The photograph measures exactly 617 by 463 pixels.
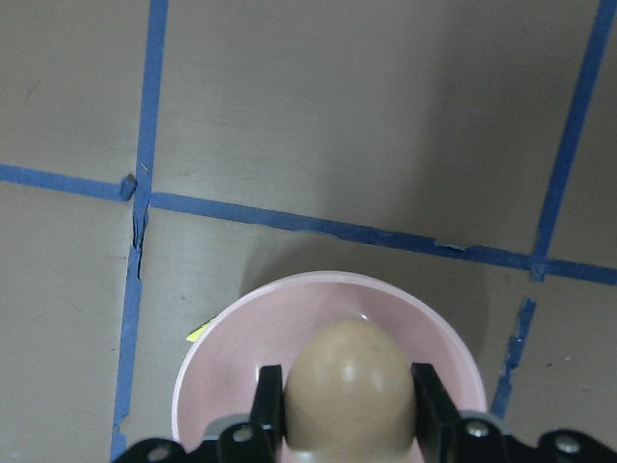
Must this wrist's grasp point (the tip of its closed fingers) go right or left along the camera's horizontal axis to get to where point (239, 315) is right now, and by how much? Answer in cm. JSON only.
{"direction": "left", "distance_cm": 5.1}

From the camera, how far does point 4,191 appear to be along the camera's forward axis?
27.9 cm

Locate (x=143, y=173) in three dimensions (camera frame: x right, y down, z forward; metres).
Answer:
(-0.104, -0.035, 0.273)

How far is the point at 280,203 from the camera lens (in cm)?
27.3

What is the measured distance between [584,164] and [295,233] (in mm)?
176

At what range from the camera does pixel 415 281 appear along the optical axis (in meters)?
0.277

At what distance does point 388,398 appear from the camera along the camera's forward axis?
14.0 cm

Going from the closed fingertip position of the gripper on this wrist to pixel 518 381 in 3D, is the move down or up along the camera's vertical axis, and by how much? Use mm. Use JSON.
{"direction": "down", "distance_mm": 38}

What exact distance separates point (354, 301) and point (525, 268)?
11.1 cm

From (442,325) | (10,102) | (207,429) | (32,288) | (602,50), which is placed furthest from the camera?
(32,288)

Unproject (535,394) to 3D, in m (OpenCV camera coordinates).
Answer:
(0.144, 0.106, 0.287)

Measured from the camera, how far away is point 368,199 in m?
0.270

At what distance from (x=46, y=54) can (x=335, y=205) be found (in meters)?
0.194

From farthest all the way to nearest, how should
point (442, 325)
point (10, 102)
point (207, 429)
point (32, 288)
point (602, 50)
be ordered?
point (32, 288) → point (10, 102) → point (602, 50) → point (442, 325) → point (207, 429)

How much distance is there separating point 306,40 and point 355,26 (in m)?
0.029

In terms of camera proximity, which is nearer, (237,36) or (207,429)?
(207,429)

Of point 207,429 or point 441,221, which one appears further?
point 441,221

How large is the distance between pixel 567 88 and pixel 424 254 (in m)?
0.125

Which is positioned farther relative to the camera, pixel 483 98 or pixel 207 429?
pixel 483 98

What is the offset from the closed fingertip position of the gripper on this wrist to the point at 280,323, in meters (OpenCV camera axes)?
(-0.031, -0.004, 0.100)

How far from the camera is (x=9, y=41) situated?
0.263m

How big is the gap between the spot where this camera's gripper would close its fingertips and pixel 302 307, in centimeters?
9.8

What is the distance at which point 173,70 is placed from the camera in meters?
0.262

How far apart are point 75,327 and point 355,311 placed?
18.6cm

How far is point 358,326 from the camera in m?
0.158

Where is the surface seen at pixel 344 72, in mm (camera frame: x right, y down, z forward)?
(18, -91, 258)

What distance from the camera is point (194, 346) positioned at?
23.2 centimetres
